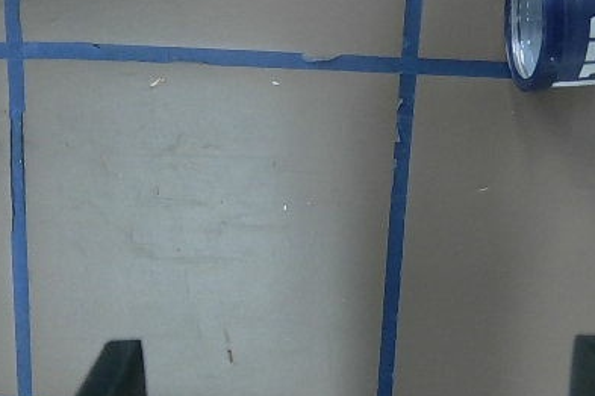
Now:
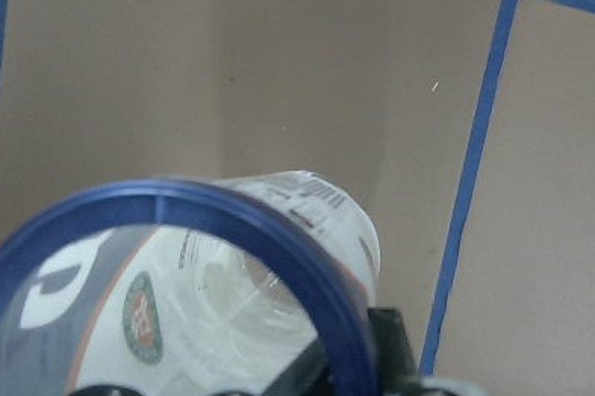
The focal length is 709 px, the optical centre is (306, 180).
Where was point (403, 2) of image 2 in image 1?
out of view
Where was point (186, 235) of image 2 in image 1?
out of view
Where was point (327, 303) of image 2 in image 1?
moved
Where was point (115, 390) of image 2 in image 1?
moved
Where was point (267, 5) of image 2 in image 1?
out of view
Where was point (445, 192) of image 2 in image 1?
out of view
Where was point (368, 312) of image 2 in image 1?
moved
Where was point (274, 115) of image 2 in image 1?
out of view
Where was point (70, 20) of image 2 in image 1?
out of view
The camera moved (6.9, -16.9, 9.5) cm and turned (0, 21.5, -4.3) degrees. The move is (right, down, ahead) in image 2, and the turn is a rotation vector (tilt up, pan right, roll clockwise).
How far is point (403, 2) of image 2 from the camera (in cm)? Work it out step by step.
In image 1: out of view, so can't triangulate
Depth ≈ 35.0 cm
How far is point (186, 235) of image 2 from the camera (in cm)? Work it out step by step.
In image 1: out of view, so can't triangulate
Depth ≈ 21.4 cm
